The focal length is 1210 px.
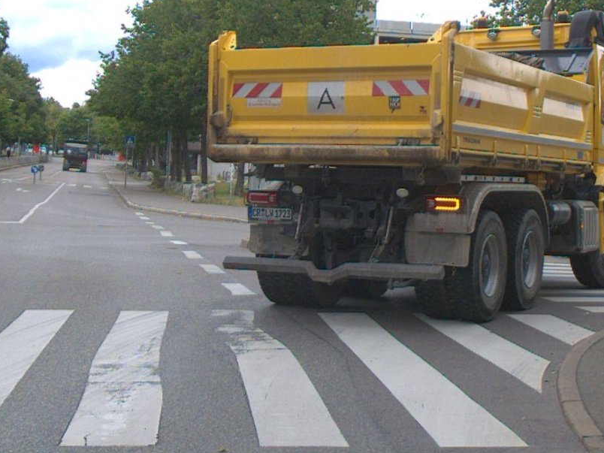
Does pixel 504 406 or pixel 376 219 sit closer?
pixel 504 406

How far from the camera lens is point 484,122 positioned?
11.7 metres

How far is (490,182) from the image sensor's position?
1207 cm

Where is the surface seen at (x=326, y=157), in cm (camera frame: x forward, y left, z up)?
(1128, -23, 61)

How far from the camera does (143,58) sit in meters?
63.4

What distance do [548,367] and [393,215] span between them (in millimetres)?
2779

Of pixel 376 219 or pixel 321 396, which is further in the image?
pixel 376 219

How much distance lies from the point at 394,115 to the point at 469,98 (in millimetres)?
776

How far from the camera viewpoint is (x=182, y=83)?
5079 cm

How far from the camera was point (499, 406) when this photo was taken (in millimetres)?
7815

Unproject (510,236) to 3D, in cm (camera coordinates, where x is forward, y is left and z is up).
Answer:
(1279, -218, -9)

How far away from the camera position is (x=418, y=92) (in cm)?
1097

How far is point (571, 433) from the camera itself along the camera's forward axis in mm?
7116

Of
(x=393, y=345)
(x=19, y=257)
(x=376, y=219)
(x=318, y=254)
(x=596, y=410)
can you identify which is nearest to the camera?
(x=596, y=410)

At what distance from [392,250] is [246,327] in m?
1.68

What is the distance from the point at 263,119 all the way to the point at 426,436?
5.30m

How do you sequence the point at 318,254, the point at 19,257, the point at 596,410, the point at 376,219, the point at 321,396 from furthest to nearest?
the point at 19,257, the point at 318,254, the point at 376,219, the point at 321,396, the point at 596,410

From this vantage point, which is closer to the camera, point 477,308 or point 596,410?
point 596,410

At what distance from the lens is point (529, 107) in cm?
1295

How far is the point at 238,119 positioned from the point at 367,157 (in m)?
1.49

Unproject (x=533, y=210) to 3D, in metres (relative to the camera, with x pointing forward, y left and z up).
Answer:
(13.18, -2.49, 0.17)

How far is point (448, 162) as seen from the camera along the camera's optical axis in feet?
35.9

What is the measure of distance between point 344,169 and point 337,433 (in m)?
5.92
